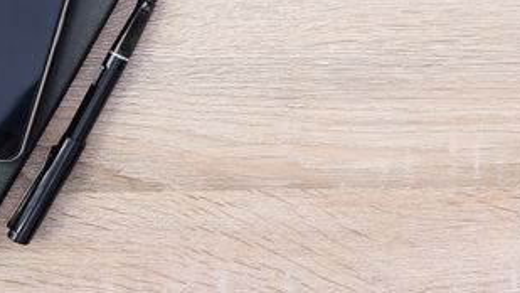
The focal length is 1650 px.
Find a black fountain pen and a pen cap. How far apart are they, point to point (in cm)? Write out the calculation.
Black fountain pen: at (81, 125), depth ≈ 93.8 cm
Pen cap: at (42, 192), depth ≈ 93.7 cm
Difference in the image plane ≈ 4.4 cm
Depth difference = 93.8 - 93.7 = 0.1 cm
Distance = √(difference in the image plane² + depth difference²) = √(4.4² + 0.1²) = 4.4 cm
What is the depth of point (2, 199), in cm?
94.4
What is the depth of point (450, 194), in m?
0.953
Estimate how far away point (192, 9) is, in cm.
94.9
